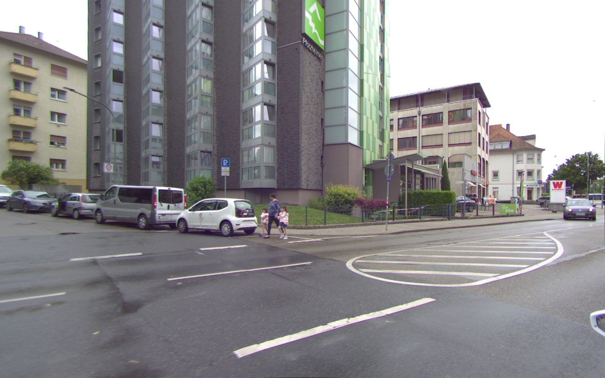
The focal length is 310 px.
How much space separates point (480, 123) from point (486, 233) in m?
44.3

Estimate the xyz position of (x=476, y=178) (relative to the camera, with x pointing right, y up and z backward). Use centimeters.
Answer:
(2420, 172, -4376)

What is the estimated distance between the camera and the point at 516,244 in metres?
9.16

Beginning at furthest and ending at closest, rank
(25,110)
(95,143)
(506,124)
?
(506,124)
(25,110)
(95,143)

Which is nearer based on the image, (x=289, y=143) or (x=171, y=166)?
(x=289, y=143)

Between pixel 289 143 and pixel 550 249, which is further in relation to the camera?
pixel 289 143

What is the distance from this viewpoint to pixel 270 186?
68.6 feet

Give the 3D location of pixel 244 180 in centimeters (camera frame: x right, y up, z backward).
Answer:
(-417, 71, -2149)

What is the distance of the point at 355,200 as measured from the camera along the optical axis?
709 inches

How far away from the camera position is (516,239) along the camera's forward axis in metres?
10.5

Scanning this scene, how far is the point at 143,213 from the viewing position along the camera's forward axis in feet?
45.5

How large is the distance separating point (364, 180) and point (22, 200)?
2377cm

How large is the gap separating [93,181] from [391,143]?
39770 mm

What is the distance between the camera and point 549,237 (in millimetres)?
10931

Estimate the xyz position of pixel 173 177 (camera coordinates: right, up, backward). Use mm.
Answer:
(-10761, 1103, -25434)

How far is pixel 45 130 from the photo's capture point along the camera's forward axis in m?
39.8

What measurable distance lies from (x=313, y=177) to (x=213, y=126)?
842 centimetres

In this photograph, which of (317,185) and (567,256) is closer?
(567,256)

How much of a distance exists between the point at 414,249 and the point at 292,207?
396 inches

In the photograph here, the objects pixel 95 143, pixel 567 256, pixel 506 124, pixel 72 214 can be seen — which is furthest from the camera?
pixel 506 124

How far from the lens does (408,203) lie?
2492cm

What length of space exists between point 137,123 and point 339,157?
18780 mm

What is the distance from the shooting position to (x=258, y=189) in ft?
70.0
